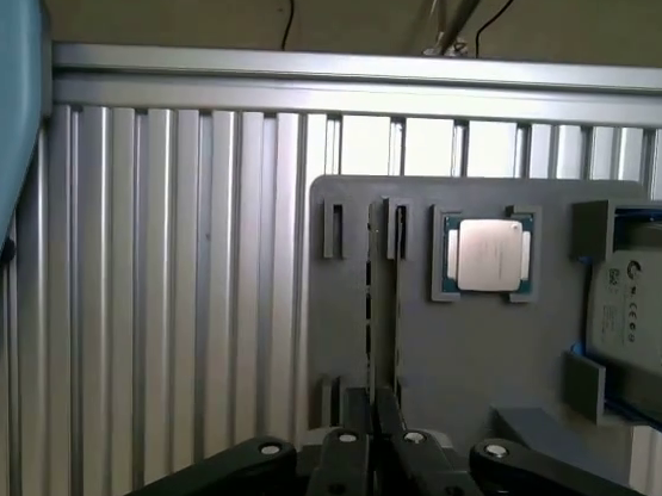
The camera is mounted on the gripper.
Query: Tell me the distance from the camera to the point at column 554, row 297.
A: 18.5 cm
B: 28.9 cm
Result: B
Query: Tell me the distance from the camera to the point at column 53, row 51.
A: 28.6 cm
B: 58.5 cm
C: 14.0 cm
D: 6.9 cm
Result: A
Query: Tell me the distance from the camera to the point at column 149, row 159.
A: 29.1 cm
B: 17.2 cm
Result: A
